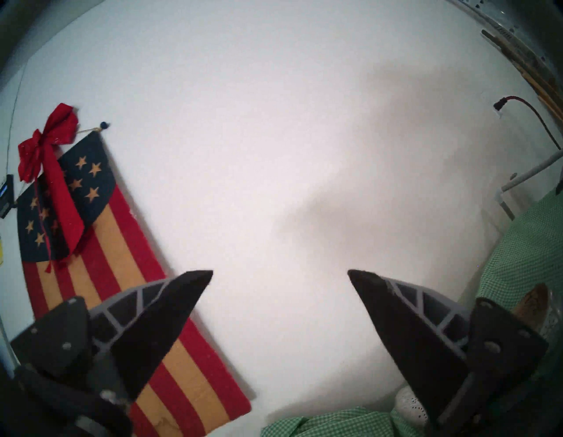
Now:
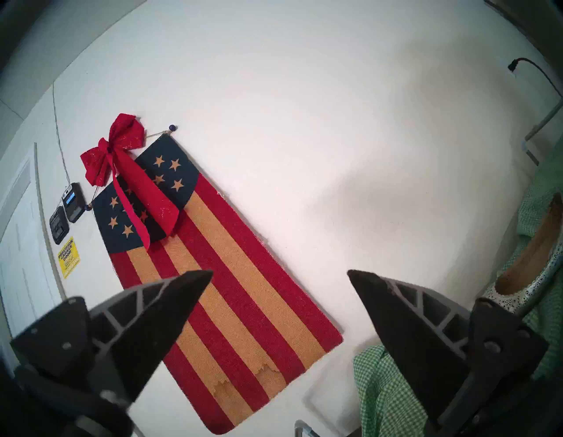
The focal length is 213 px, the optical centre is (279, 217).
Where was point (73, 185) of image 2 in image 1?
[8, 177]
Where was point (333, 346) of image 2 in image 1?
[238, 414]
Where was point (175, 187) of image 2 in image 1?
[90, 196]
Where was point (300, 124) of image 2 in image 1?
[243, 141]
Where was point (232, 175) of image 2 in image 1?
[153, 191]
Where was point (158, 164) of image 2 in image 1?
[79, 166]
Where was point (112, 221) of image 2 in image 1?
[29, 225]
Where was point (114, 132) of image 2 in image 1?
[49, 123]
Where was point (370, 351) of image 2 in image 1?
[281, 422]
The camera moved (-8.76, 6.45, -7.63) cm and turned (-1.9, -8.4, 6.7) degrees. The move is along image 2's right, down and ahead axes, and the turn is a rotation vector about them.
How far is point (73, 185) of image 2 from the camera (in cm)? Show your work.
Match in image 1: (8, 177)
Lens distortion: too large to triangulate
Depth by eye ≈ 61.3 cm
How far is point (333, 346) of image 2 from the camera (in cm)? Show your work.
Match in image 1: (238, 414)
Lens distortion: too large to triangulate
Depth by eye ≈ 39.3 cm
